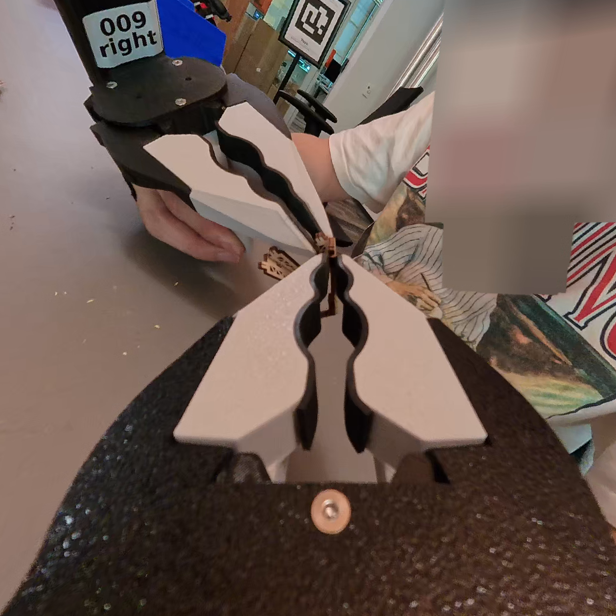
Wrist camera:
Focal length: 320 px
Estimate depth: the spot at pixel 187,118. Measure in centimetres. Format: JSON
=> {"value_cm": 17.8}
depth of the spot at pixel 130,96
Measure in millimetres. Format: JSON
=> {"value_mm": 174}
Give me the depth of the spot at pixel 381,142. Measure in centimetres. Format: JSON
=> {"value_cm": 40.2}
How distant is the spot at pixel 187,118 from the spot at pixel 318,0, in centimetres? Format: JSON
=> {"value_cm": 188.7}
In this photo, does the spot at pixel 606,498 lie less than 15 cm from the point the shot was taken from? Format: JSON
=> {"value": false}
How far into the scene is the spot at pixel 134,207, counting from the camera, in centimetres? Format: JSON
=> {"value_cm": 24.9}
